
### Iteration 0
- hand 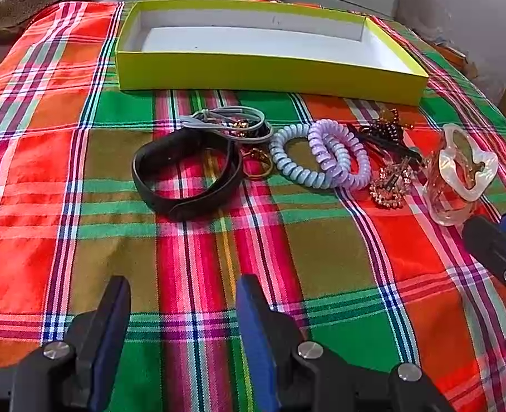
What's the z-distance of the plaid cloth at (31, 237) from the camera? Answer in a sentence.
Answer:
The scene depth at the plaid cloth at (31, 237) is 15.0 cm.

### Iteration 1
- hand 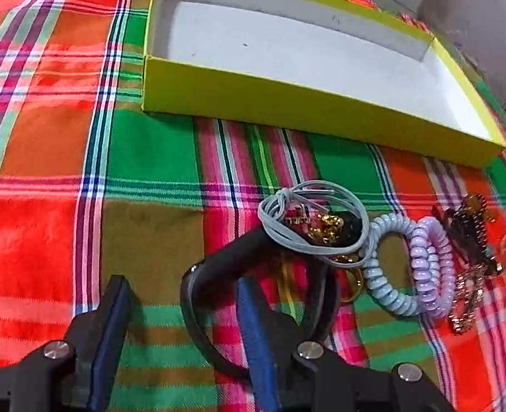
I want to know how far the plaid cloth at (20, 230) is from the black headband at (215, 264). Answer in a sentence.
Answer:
As the crow flies, the plaid cloth at (20, 230) to the black headband at (215, 264) is 7.9 cm.
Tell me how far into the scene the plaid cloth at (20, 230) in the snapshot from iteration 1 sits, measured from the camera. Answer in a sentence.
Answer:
The plaid cloth at (20, 230) in the snapshot from iteration 1 lies at roughly 11.2 cm from the camera.

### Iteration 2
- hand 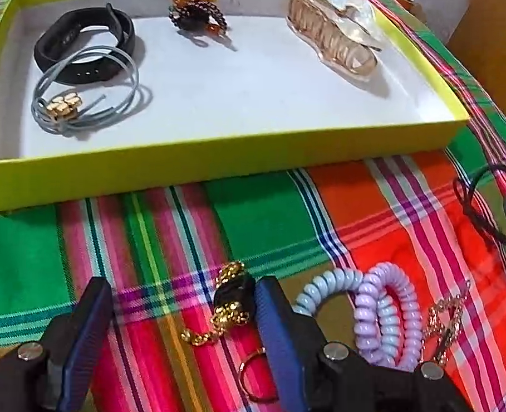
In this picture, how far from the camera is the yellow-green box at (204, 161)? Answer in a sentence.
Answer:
The yellow-green box at (204, 161) has a depth from the camera of 13.4 cm.
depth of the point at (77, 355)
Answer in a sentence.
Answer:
In camera coordinates, the point at (77, 355) has a depth of 7.3 cm.
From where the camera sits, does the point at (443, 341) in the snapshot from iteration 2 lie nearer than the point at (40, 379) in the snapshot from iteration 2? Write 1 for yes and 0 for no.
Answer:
0
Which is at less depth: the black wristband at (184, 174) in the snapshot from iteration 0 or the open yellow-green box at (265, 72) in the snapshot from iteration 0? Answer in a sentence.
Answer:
In the comparison between the black wristband at (184, 174) in the snapshot from iteration 0 and the open yellow-green box at (265, 72) in the snapshot from iteration 0, the closer to the camera is the black wristband.
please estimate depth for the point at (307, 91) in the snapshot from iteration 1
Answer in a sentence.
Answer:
The scene depth at the point at (307, 91) in the snapshot from iteration 1 is 16.5 cm.
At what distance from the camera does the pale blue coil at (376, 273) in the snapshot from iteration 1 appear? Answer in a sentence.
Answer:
From the lens, the pale blue coil at (376, 273) in the snapshot from iteration 1 is about 15.0 cm away.
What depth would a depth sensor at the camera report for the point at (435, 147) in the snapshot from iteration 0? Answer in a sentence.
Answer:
From where the picture was taken, the point at (435, 147) in the snapshot from iteration 0 is about 26.0 cm away.
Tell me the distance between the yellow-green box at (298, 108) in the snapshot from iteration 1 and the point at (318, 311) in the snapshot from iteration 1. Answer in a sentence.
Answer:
The distance from the yellow-green box at (298, 108) in the snapshot from iteration 1 to the point at (318, 311) in the snapshot from iteration 1 is 10.2 cm.
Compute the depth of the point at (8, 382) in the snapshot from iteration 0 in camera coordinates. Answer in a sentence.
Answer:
The point at (8, 382) in the snapshot from iteration 0 is at a depth of 5.9 cm.
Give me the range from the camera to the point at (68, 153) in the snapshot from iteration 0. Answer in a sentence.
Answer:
Seen from the camera, the point at (68, 153) in the snapshot from iteration 0 lies at a depth of 18.6 cm.
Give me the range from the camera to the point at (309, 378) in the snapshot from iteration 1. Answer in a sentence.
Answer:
From the lens, the point at (309, 378) in the snapshot from iteration 1 is about 7.6 cm away.
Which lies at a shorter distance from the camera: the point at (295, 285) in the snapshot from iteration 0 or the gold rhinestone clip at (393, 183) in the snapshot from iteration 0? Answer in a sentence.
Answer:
Of the point at (295, 285) in the snapshot from iteration 0 and the gold rhinestone clip at (393, 183) in the snapshot from iteration 0, the shallower in depth is the point at (295, 285) in the snapshot from iteration 0.
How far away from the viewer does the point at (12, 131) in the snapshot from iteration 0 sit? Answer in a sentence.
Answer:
The distance from the camera to the point at (12, 131) in the snapshot from iteration 0 comes out to 19.5 cm.
